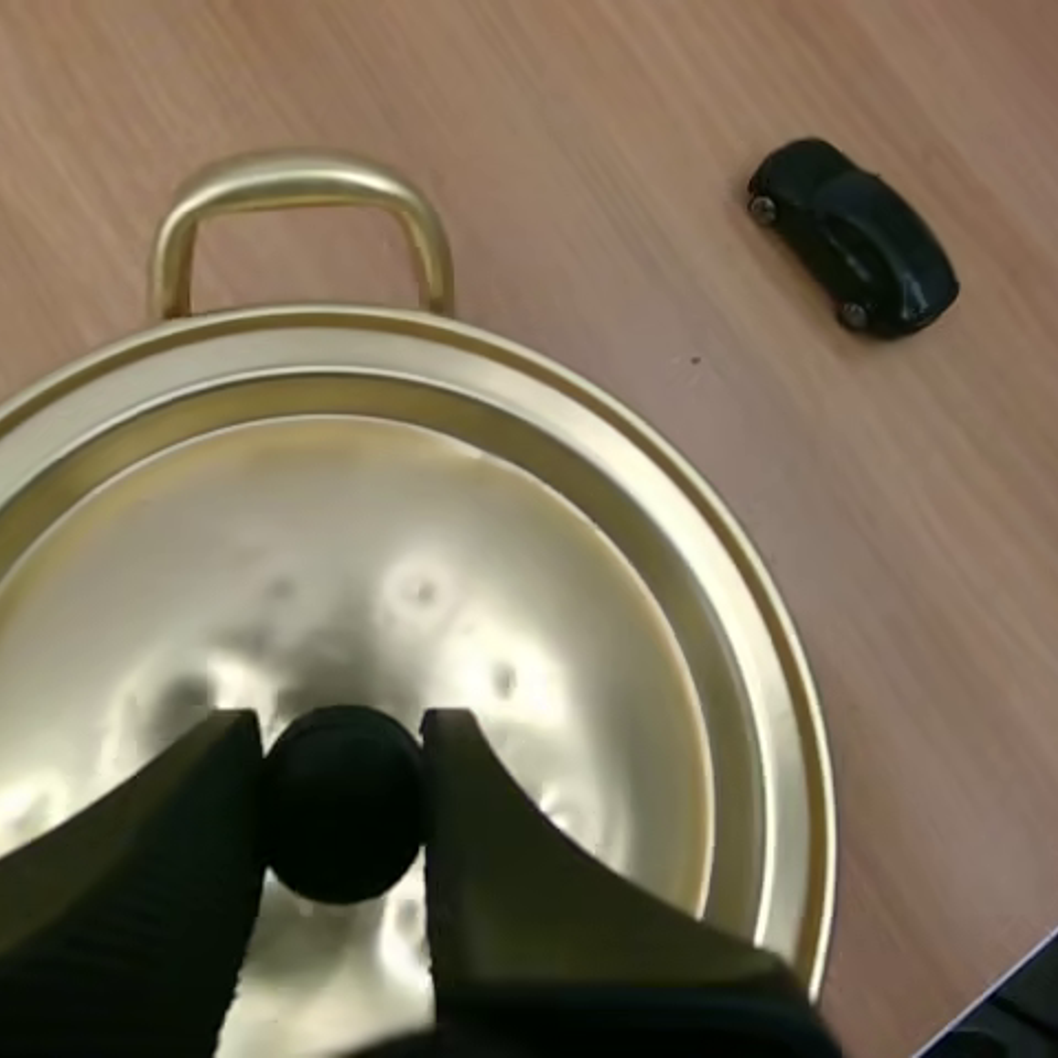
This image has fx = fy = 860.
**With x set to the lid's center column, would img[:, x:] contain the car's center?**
yes

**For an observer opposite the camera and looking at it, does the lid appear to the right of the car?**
yes

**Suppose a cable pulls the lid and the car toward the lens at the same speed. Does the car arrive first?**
no

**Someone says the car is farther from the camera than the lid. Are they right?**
yes

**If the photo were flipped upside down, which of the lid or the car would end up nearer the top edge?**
the lid

